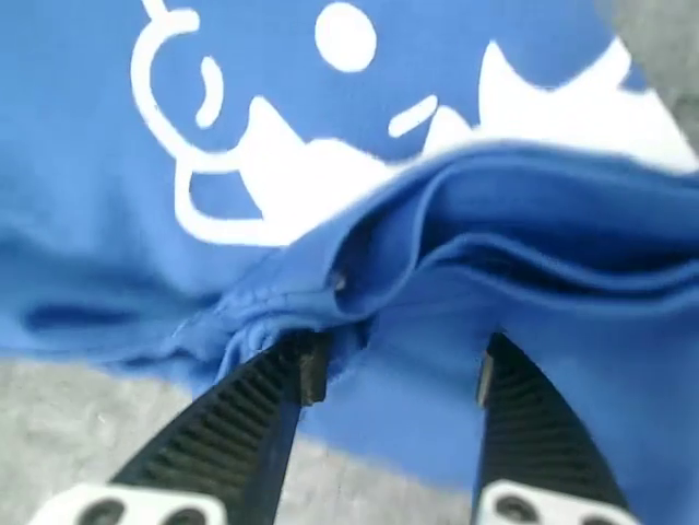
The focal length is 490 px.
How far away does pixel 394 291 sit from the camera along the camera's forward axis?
120 mm

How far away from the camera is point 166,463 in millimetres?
83

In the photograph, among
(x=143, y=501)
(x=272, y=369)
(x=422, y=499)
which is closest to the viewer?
(x=143, y=501)

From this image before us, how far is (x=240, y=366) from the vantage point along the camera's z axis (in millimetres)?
110

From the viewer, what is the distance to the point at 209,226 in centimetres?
12.4

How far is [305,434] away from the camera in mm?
150

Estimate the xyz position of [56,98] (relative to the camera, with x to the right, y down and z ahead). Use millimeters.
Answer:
(-69, -38, 113)

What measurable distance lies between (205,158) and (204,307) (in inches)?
1.53

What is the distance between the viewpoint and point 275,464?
0.097 metres

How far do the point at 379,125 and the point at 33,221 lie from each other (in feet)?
0.295

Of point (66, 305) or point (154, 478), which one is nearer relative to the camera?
point (154, 478)

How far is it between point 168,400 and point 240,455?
0.242ft

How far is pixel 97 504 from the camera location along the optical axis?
7.1 centimetres

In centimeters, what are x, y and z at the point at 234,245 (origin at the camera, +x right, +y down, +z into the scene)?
(-3.2, -0.4, 12.5)

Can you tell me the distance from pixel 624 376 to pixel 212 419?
103mm

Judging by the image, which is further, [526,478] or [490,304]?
[490,304]

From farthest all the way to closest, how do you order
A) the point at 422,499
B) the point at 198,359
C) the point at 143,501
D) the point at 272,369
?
the point at 422,499, the point at 198,359, the point at 272,369, the point at 143,501

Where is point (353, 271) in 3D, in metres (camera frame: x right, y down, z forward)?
(-0.001, 0.002, 0.121)

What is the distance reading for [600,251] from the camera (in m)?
0.116

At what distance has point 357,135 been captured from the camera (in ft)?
0.372

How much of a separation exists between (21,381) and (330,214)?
111 millimetres

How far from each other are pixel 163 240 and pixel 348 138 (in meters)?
0.054

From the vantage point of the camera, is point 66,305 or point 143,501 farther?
point 66,305
